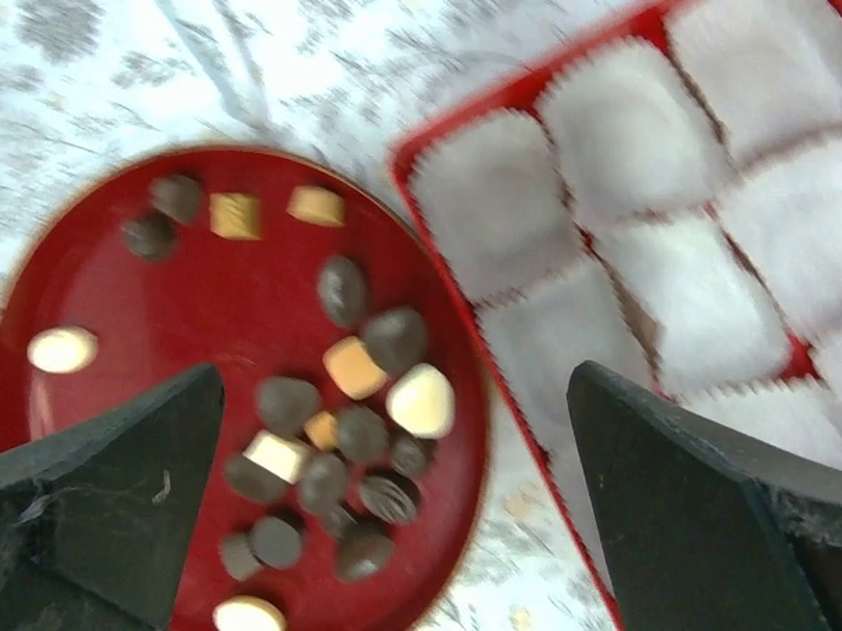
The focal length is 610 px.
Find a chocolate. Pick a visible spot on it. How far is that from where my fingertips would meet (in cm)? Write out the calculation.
Where the fingertips would meet: pixel (394, 375), depth ≈ 14.9 cm
Chocolate: pixel (390, 496), depth ≈ 31.7 cm
Forward = object depth - fingertip depth = 31.7 - 14.9 = 16.8 cm
Right of the fingertips ≈ -0.3 cm
Down from the fingertips ≈ 8.4 cm
Straight-line distance = √(forward² + right² + down²) = √(16.8² + (-0.3)² + 8.4²) = 18.8 cm
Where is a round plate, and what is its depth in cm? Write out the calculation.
Position in the image: (215, 304)
Edge pixels: (69, 211), (446, 583)
Size in the image = √((446 - 69)² + (583 - 211)²) = 530 px
Actual size ≈ 29.4 cm
Distance = focal length · actual size / size in the image = 610 · 29.4 / 530 = 33.8 cm
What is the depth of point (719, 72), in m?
0.267
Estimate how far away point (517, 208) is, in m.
0.308
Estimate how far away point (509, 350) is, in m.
0.301
